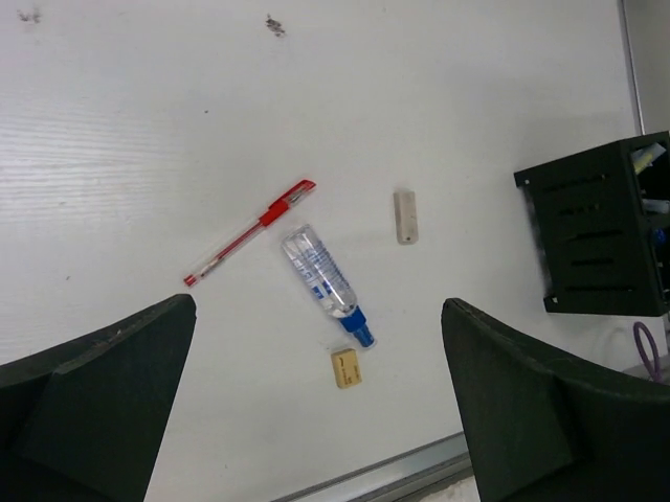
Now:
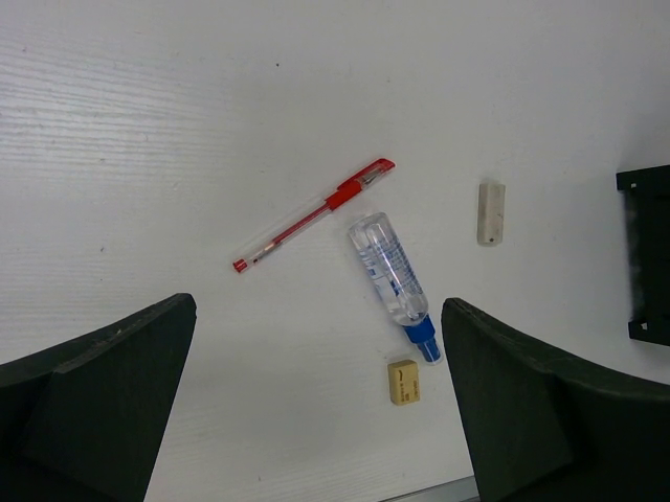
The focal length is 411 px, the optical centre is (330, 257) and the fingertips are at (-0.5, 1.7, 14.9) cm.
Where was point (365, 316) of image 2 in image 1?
[305, 314]
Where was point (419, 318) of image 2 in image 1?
[350, 310]
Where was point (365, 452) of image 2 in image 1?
[319, 433]
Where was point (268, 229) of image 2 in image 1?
[212, 248]
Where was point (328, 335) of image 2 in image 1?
[273, 333]
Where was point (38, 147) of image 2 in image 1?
[5, 198]
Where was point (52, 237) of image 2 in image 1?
[23, 272]
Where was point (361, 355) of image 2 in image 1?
[305, 348]
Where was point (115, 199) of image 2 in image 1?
[76, 235]
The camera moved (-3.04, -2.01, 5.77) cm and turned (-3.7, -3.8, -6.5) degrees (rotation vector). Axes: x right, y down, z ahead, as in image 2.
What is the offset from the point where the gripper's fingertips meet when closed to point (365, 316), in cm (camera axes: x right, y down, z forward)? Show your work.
In image 1: (305, 314)
Lens distortion: small
Corrected for the turn = (305, 314) rotated by (3.7, 3.8, 6.5) degrees = (328, 285)
Disparity in x = 328 - 365 = -37 px
Pixels from centre = 328 - 330 = -2 px
Depth = (focal length · move right - pixels from centre · move ahead) / disparity = (411 · (-3.04) - (-2) · 5.77) / (-37) = (-1249.44 - (-11.54)) / (-37) = -1237.9 / (-37) = 33.5 cm
Right of the camera = (x - centre x) · depth / focal length = (365 - 330) · 33.5 / 411 = 2.9 cm
Down from the camera = (y - centre y) · depth / focal length = (316 - 257) · 33.5 / 411 = 4.8 cm
From the fingertips = (right, down, depth) - fingertips = (2.9, 4.8, 33.5) - (-0.5, 1.7, 14.9) = (3.4, 3.1, 18.6) cm
Would closing now pinch that exact spot? no
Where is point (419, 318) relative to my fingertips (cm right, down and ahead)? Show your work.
In image 1: (350, 310)
Lens distortion: small
Corrected for the turn = (350, 310) rotated by (3.7, 3.8, 6.5) degrees = (373, 287)
Disparity in x = 373 - 419 = -46 px
Pixels from centre = 373 - 330 = 43 px
Depth = (focal length · move right - pixels from centre · move ahead) / disparity = (411 · (-3.04) - 43 · 5.77) / (-46) = (-1249.44 - 248.11) / (-46) = -1497.55 / (-46) = 32.6 cm
Right of the camera = (x - centre x) · depth / focal length = (419 - 330) · 32.6 / 411 = 7.1 cm
Down from the camera = (y - centre y) · depth / focal length = (318 - 257) · 32.6 / 411 = 4.8 cm
From the fingertips = (right, down, depth) - fingertips = (7.1, 4.8, 32.6) - (-0.5, 1.7, 14.9) = (7.6, 3.1, 17.7) cm
Would closing now pinch that exact spot? no
